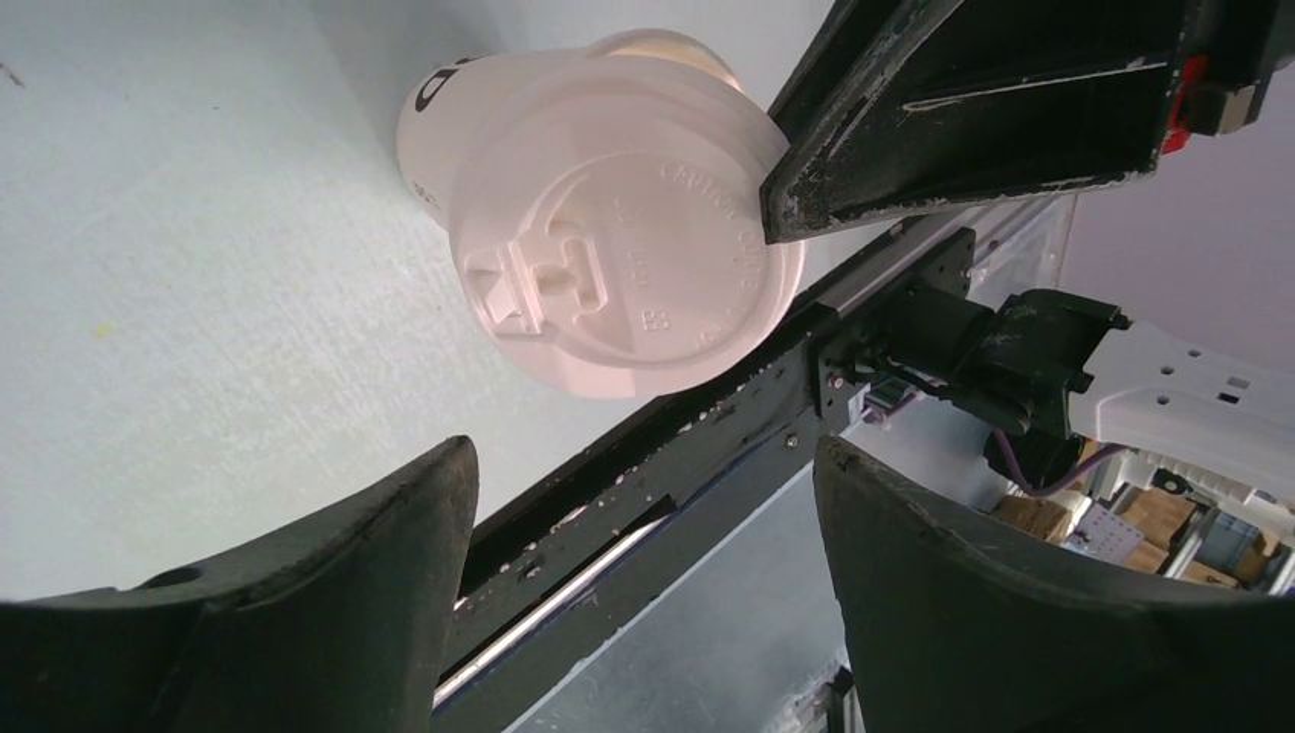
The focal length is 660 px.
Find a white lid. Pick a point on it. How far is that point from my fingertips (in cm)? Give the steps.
Where the fingertips would meet: pixel (644, 447), depth ≈ 14.9 cm
White lid: pixel (631, 286), depth ≈ 16.6 cm
Ahead = object depth − fingertip depth = 16.6 − 14.9 = 1.7 cm
Right of the fingertips ≈ -0.3 cm
Down from the fingertips ≈ -3.9 cm
Distance = √(ahead² + right² + down²) = √(1.7² + (-0.3)² + (-3.9)²) = 4.3 cm
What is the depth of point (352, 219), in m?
0.236
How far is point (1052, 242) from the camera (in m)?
0.669
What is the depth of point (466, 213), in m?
0.152
